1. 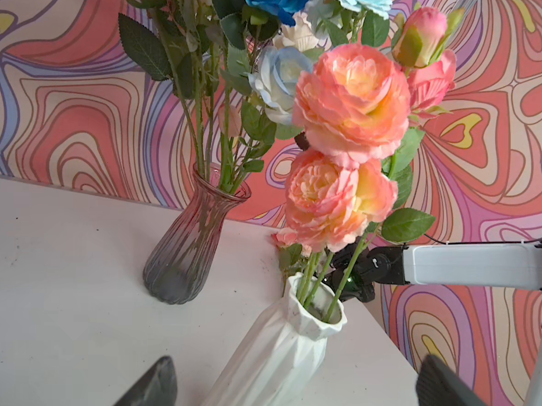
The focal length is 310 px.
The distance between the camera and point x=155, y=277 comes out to 52.2 cm.
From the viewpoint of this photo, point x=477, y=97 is 79.4 cm away.
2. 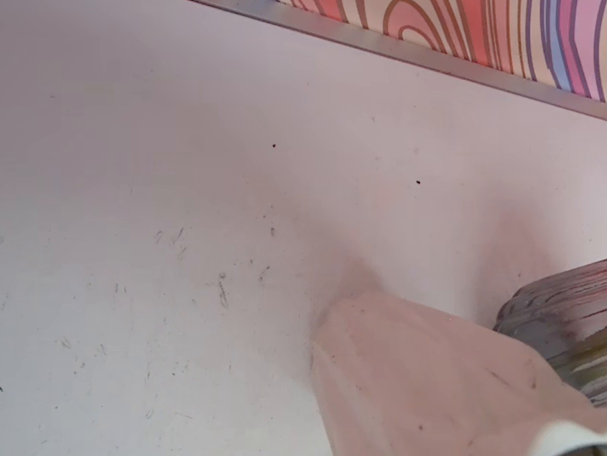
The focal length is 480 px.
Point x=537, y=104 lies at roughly 43.3 cm from the camera.
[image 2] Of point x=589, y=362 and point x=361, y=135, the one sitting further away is point x=361, y=135.
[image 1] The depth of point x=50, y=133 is 61.2 cm.
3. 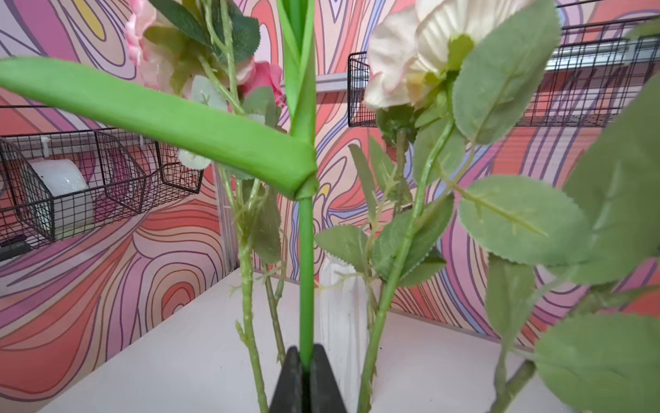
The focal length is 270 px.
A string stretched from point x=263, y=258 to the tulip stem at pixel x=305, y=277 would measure 8.1 cm.
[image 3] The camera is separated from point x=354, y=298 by 34.8 cm.
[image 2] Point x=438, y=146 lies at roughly 40.0 cm from the camera.
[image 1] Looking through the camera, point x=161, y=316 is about 50.9 cm away.
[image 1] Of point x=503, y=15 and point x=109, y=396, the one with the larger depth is point x=503, y=15.
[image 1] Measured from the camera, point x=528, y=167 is 67.9 cm away.
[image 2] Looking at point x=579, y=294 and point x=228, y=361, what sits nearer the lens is point x=579, y=294.
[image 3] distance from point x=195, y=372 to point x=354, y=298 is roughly 32.6 cm
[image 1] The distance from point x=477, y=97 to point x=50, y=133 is 99.9 cm.
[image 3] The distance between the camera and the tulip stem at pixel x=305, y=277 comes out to 9.1 cm.
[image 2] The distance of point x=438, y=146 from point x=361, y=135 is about 6.5 cm.
